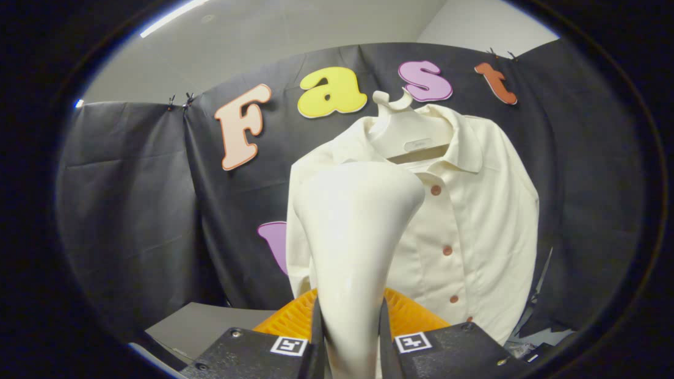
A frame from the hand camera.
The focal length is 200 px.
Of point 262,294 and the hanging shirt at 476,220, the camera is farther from point 262,294.
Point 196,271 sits 20.3 inches from the camera.
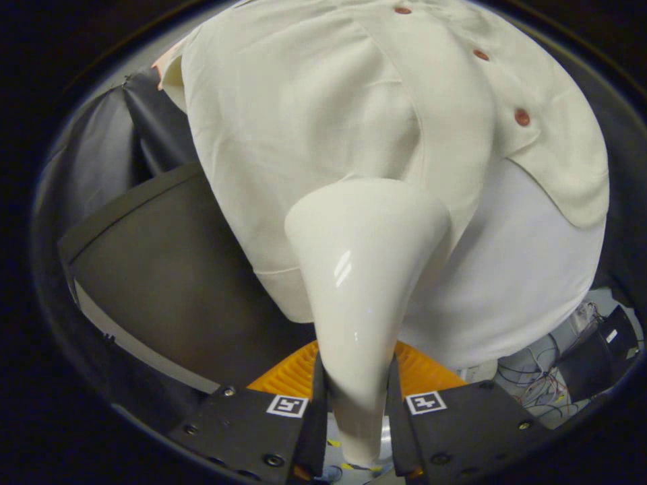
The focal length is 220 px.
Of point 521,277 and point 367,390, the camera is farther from point 521,277.
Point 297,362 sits 4.1 inches from the camera.
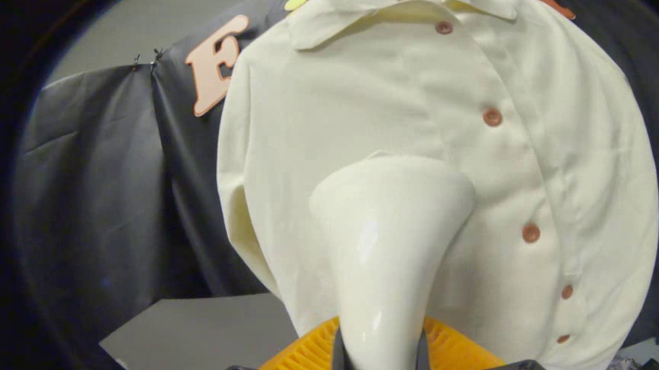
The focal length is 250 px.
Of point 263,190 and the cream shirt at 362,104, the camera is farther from point 263,190.
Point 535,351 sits 4.3 inches from the camera.
